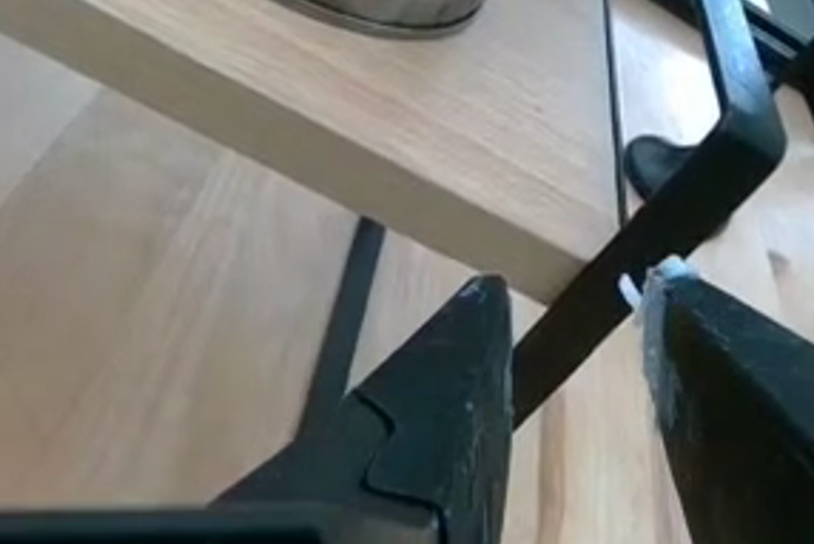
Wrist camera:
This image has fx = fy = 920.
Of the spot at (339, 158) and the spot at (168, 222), the spot at (168, 222) is lower.
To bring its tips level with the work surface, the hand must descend 0.159 m.
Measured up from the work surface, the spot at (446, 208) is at 0.143 m.
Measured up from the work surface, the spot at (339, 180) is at 0.139 m.
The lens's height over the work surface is 0.222 m.
